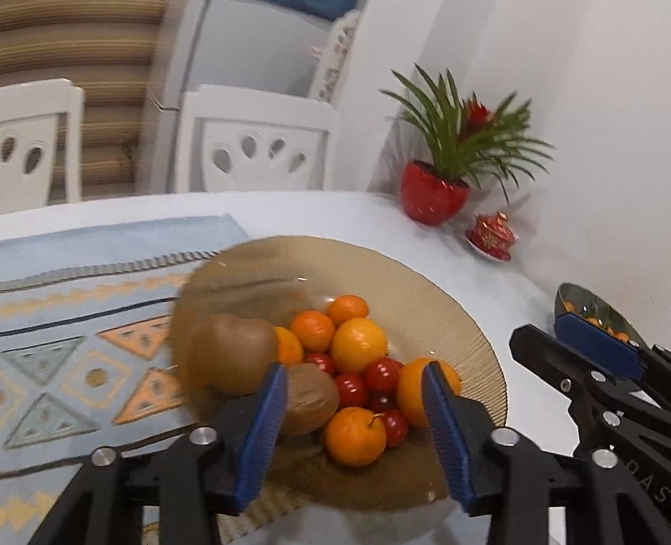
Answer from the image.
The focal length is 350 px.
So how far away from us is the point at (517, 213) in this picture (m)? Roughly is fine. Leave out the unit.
0.72

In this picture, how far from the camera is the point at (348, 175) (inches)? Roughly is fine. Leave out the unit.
33

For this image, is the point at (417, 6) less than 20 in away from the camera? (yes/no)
no

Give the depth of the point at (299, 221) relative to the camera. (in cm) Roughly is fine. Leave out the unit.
57

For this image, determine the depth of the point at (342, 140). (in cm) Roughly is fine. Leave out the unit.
85

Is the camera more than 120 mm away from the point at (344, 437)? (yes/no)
yes

